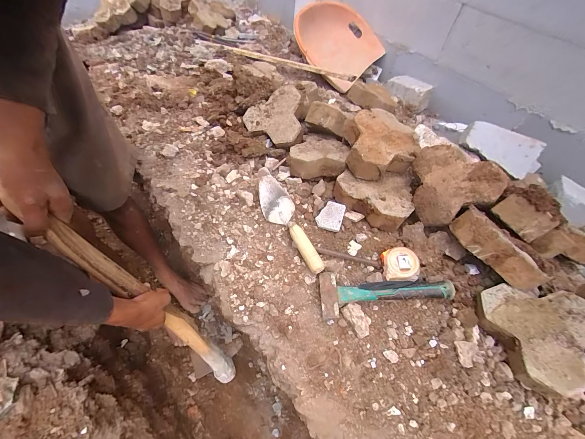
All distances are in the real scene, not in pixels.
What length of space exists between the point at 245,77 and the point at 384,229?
2.159ft

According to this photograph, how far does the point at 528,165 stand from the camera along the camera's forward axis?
2.594 ft

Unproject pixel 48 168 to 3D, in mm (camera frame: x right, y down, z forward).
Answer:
(-308, -64, 320)

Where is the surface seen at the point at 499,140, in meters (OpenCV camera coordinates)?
(0.633, -0.242, 0.800)

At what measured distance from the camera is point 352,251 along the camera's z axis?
2.126 feet

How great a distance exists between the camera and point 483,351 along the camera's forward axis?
53.8 cm

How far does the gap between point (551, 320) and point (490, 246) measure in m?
0.176

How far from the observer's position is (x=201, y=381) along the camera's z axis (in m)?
0.783

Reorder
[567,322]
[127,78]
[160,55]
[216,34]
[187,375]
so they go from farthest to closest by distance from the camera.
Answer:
1. [216,34]
2. [160,55]
3. [127,78]
4. [187,375]
5. [567,322]

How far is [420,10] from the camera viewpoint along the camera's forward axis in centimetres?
108.0

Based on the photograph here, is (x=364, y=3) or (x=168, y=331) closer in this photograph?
(x=168, y=331)

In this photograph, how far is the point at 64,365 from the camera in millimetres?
488

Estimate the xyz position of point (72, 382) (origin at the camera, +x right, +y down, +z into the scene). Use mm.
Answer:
(-410, 302, 469)

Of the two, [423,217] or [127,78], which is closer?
[423,217]

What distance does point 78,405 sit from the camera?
445mm

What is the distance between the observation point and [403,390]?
0.524 m

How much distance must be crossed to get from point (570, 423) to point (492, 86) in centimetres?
105.7

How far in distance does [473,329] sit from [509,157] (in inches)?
21.74

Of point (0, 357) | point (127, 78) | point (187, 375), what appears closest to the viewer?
point (0, 357)

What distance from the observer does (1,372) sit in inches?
16.33

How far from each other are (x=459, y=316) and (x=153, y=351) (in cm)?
83.6

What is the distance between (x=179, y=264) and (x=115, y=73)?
0.813 m

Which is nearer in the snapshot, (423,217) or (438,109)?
(423,217)
